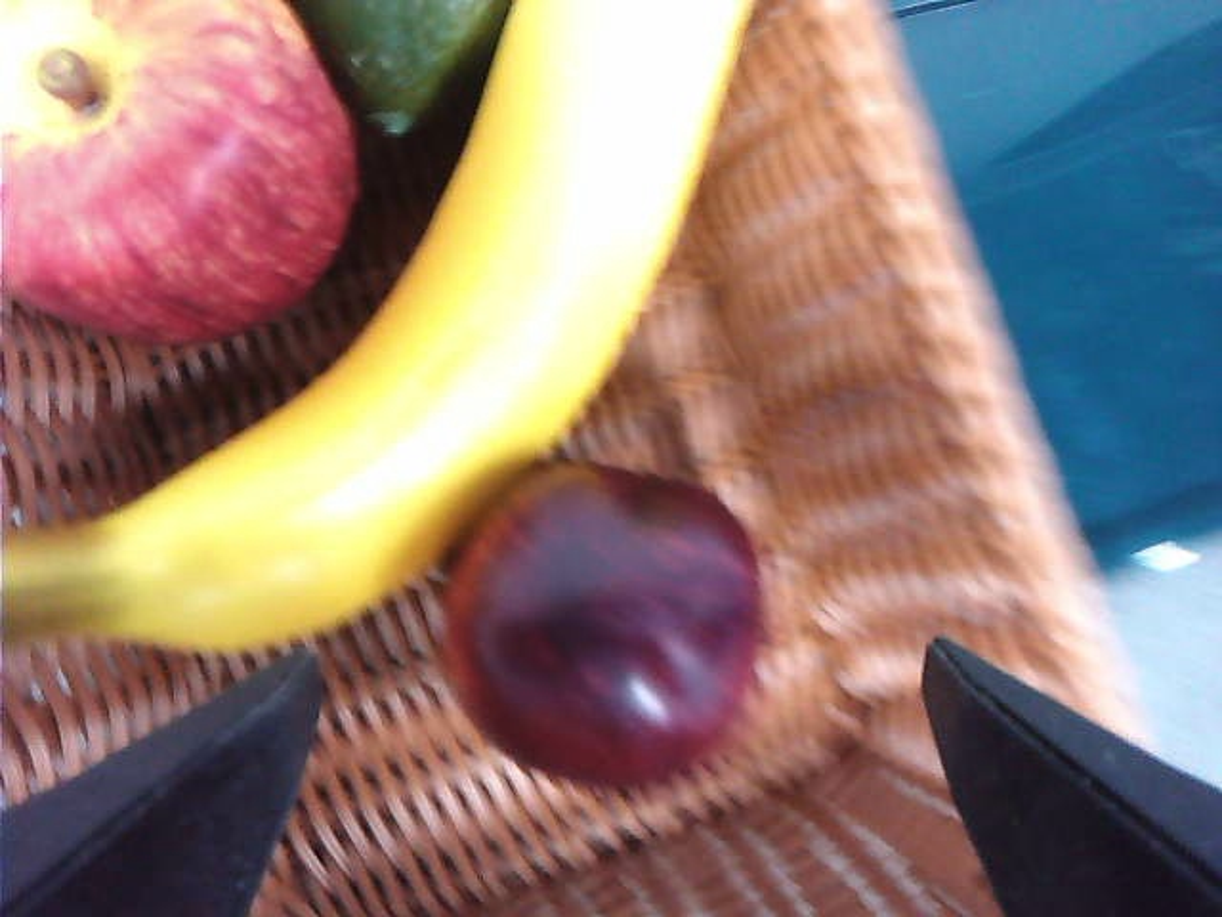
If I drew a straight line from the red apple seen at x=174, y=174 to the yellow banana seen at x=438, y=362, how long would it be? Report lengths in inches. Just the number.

1.9

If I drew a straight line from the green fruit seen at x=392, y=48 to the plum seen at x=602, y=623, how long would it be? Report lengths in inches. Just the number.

4.4

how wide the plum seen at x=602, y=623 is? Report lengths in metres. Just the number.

0.055

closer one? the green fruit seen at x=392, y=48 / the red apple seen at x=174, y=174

red apple

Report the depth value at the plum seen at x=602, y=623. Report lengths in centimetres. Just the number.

13.7

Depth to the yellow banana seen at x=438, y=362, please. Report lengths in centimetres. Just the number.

15.5

